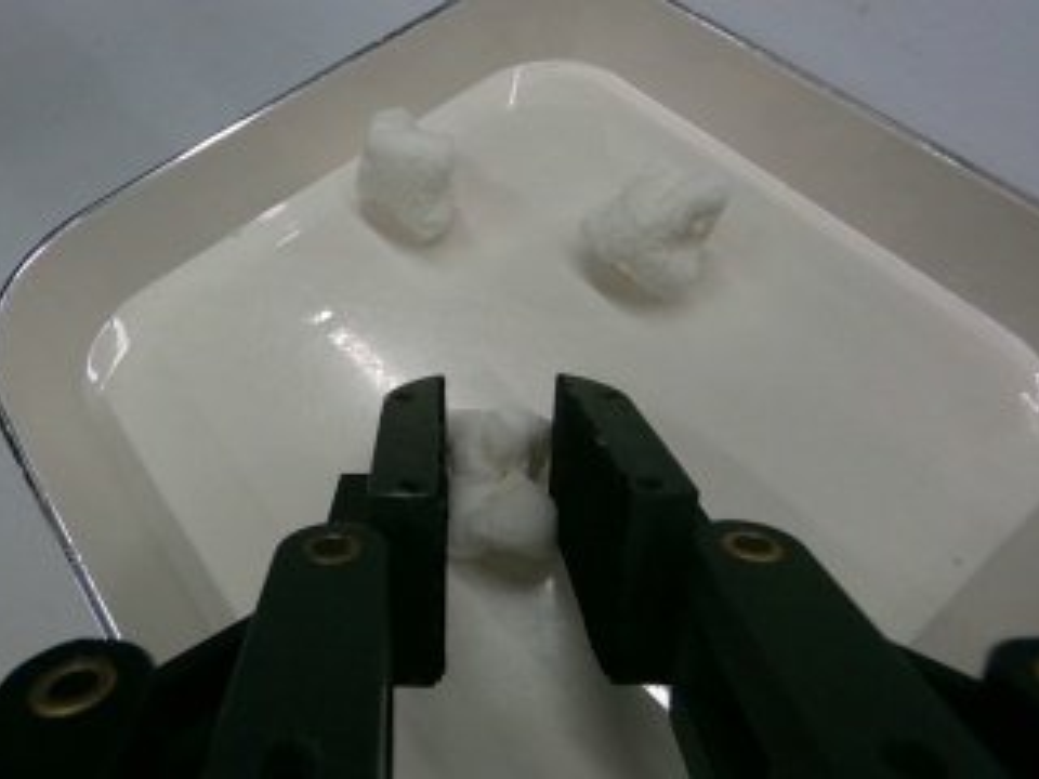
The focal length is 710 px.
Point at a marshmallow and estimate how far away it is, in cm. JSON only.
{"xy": [410, 154], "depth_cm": 12.6}
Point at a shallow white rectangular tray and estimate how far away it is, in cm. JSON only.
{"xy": [875, 381], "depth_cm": 11.7}
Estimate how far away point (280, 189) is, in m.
0.150
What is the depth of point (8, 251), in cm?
15.5
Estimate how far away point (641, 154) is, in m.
0.148
